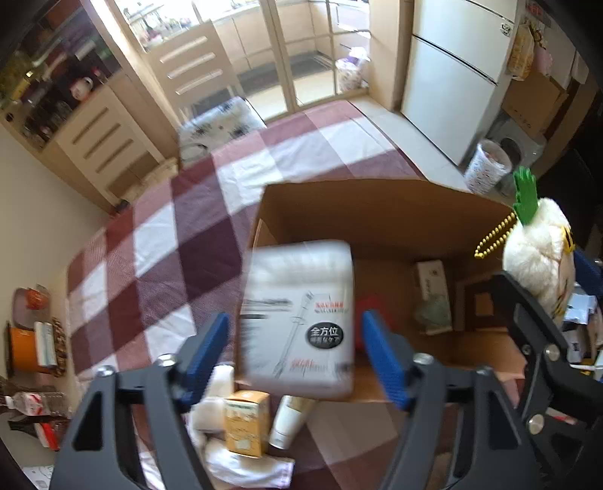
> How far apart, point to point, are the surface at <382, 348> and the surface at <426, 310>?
195 mm
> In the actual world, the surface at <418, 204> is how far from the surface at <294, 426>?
280 mm
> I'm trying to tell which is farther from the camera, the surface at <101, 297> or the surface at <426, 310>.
the surface at <101, 297>
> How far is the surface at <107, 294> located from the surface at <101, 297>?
25 mm
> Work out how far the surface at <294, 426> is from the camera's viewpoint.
226 mm
